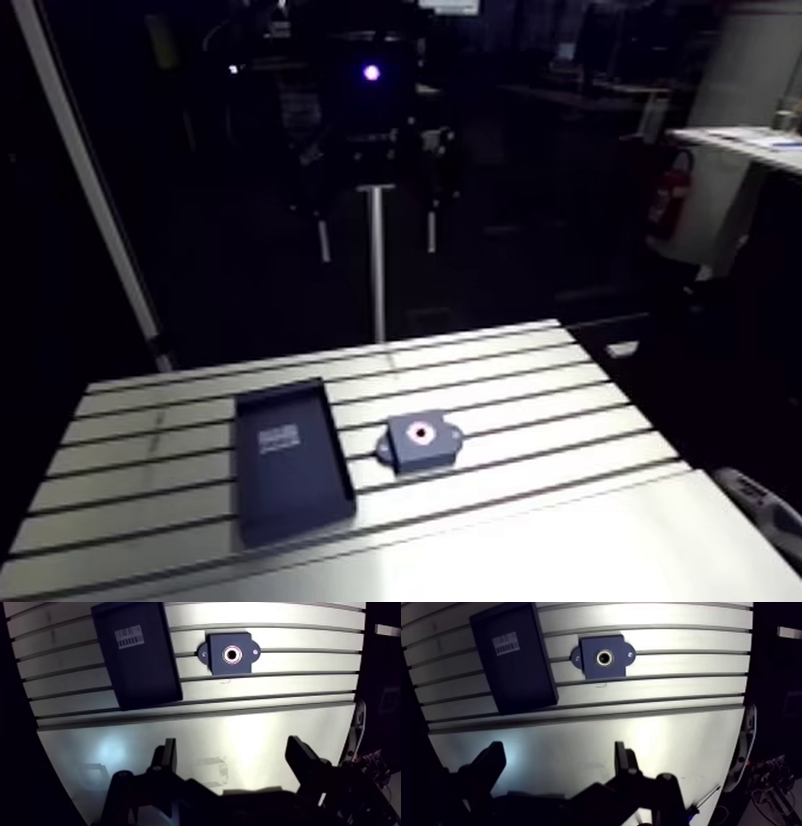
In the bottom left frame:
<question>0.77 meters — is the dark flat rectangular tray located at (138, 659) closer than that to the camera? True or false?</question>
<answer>True</answer>
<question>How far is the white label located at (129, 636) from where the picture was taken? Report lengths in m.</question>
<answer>0.389 meters from the camera.</answer>
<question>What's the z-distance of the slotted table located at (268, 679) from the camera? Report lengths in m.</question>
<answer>0.445 meters, roughly.</answer>
